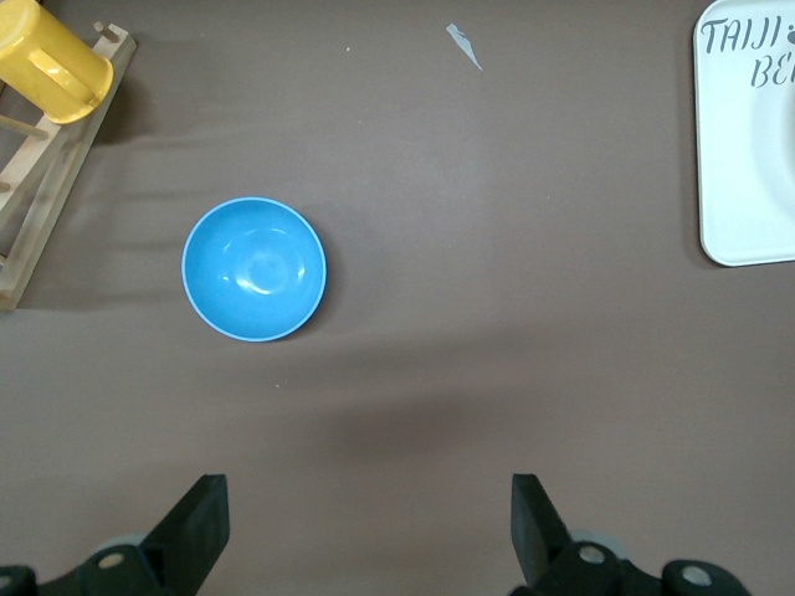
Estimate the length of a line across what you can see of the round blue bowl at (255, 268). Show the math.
Physical size: about 13.5 cm
Opposite edges: (254, 198), (254, 342)
Size in the image = 342 - 198 = 144 px
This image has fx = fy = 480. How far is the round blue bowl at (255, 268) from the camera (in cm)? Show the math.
Distance = focal length * physical size / size in the image = 480 * 13.5 / 144 = 45.0 cm
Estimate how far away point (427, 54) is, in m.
0.479
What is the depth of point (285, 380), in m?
0.510
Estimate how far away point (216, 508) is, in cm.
14.2
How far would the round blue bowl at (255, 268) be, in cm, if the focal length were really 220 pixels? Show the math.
Distance = focal length * physical size / size in the image = 220 * 13.5 / 144 = 20.6 cm
